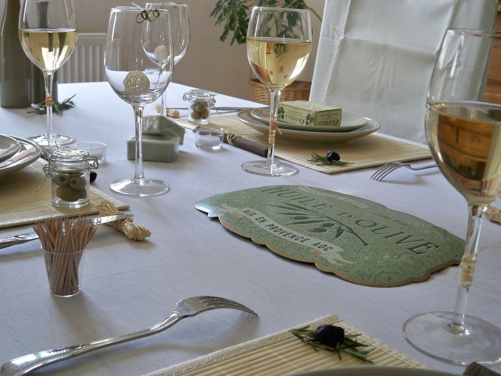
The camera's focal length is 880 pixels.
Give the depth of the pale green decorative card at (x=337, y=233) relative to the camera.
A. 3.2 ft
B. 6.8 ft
A
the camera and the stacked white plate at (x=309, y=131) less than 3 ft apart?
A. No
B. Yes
A
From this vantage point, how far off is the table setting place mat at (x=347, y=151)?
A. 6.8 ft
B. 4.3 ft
B
